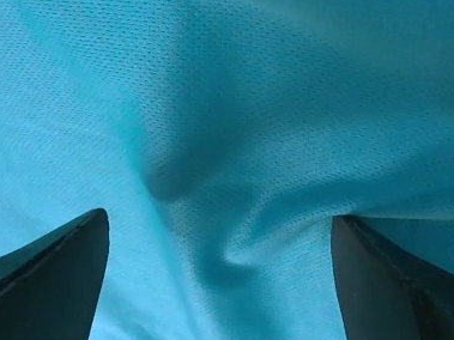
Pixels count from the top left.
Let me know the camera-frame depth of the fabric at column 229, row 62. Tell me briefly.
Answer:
The depth is 12.1 cm.
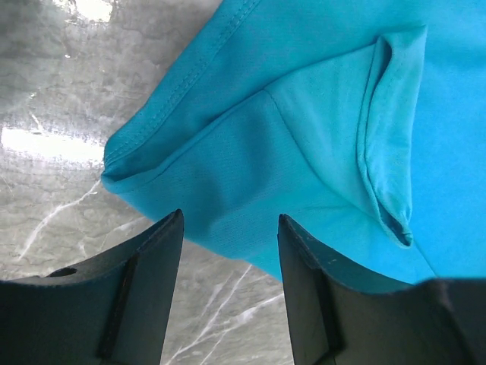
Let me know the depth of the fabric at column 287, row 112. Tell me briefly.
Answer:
The depth is 17.9 cm.
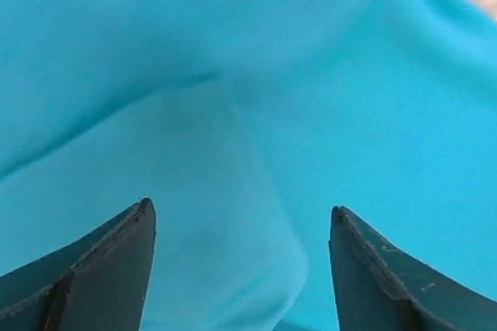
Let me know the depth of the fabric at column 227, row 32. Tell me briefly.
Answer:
The depth is 23.5 cm.
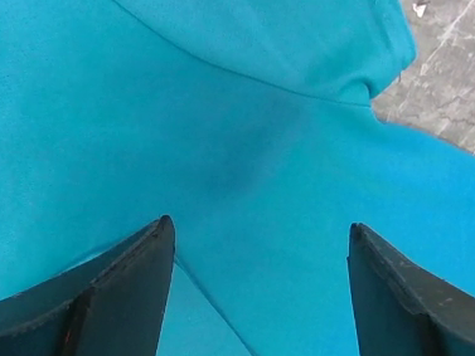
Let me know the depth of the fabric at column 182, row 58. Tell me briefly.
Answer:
The depth is 23.5 cm.
